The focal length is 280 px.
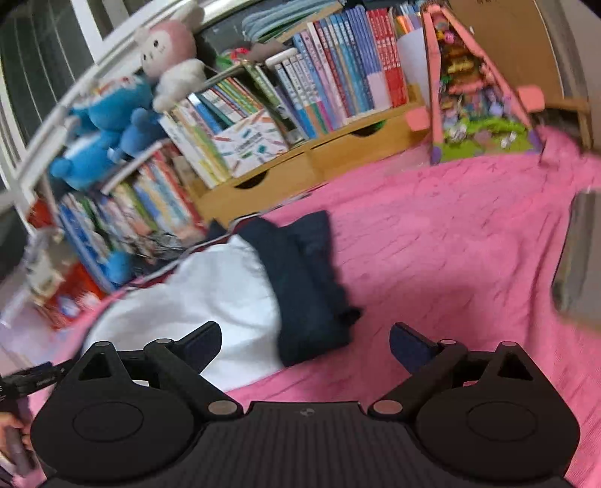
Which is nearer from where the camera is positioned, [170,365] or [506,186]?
[170,365]

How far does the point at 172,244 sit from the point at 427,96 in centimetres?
61.5

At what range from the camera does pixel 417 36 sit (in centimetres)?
34.1

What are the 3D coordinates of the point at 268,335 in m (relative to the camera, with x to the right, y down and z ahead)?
(-0.031, 0.063, 0.224)

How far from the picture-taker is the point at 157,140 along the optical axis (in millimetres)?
520

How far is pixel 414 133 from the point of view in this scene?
1.521 feet

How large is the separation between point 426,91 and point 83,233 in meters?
0.81

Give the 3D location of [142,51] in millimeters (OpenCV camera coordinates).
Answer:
(-386, -487, 434)

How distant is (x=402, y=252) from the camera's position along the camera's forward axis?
25.8 centimetres

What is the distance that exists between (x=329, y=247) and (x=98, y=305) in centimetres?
66.3

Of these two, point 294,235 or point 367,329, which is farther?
point 294,235

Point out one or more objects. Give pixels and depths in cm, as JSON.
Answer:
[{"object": "white-and-navy garment", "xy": [225, 297], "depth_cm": 27.6}, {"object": "pink blanket", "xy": [451, 240], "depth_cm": 23.5}]

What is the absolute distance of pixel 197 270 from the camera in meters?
0.33

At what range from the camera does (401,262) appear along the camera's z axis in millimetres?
247

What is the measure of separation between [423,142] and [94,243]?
29.81 inches

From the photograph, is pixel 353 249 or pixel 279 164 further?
pixel 279 164

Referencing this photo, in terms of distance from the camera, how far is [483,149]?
31.2 centimetres

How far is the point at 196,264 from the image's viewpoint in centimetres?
34.0
